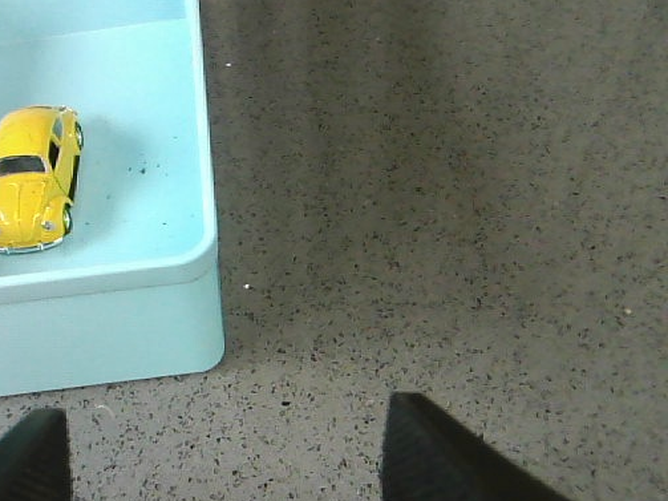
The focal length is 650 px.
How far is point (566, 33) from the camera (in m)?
0.437
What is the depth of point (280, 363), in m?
0.319
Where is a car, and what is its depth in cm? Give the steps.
Location: (37, 140)
Opposite edges: (21, 251), (42, 106)
Apparent size = sqrt((42 - 21)^2 + (251 - 106)^2) = 147 px
True size: about 8.8 cm
Distance from the camera = focal length * true size / apparent size = 650 * 8.8 / 147 = 38.9 cm
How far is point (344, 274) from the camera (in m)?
0.345
